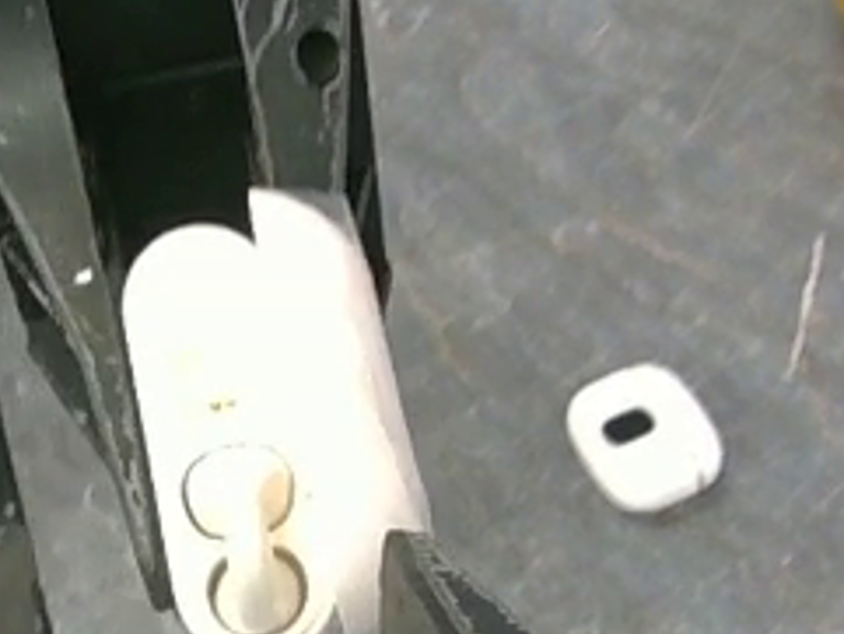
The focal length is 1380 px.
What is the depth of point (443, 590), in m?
0.122
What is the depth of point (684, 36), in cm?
61.2
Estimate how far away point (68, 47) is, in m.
0.237
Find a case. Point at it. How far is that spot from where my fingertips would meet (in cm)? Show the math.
Where the fingertips would meet: pixel (207, 565), depth ≈ 14.9 cm
Case: pixel (267, 355), depth ≈ 20.3 cm
Forward = object depth − fingertip depth = 20.3 − 14.9 = 5.4 cm
Right of the fingertips ≈ 0.8 cm
Down from the fingertips ≈ -2.3 cm
Total distance = √(forward² + right² + down²) = √(5.4² + 0.8² + (-2.3)²) = 5.9 cm
